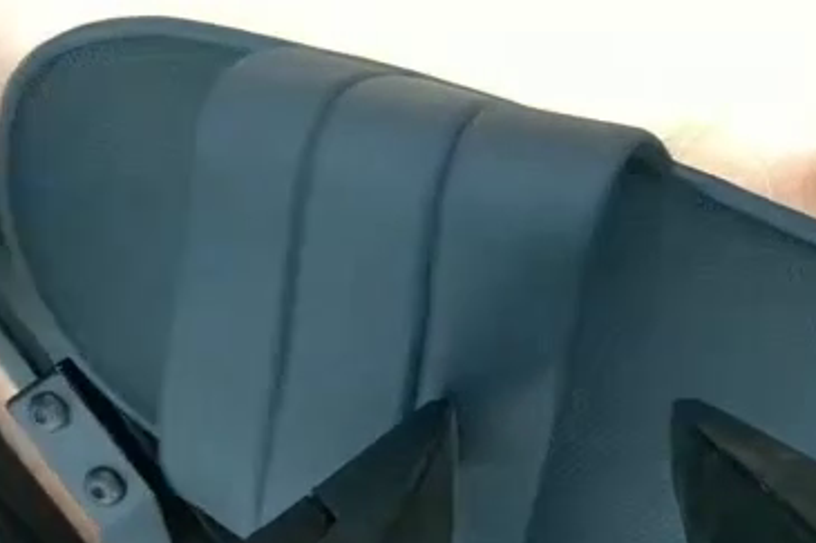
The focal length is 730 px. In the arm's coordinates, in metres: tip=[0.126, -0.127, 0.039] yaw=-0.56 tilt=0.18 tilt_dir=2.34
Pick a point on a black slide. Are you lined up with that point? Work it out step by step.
Black slide: at (331, 242)
Where the gripper would land: (556, 424)
Error right in the picture ≈ -0.033 m
Error up in the picture ≈ 0.026 m
Picture right, in the arm's axes = (cos(yaw), sin(yaw)) = (cos(-0.56), sin(-0.56)) = (0.847, -0.531)
Picture up, in the arm's axes = (-sin(yaw), cos(yaw)) = (0.531, 0.847)
Move = error right × picture right + error up × picture up = -0.033 × (0.847, -0.531) + 0.026 × (0.531, 0.847) = (-0.014, 0.040) m
Target = tip + move = (0.126, -0.127) + (-0.014, 0.040) = (0.112, -0.087) m
Length of the move = √((-0.014)² + 0.040²) = 0.042 m
Lined up (within 0.02 m)? 0.042 ≥ 0.02, so no
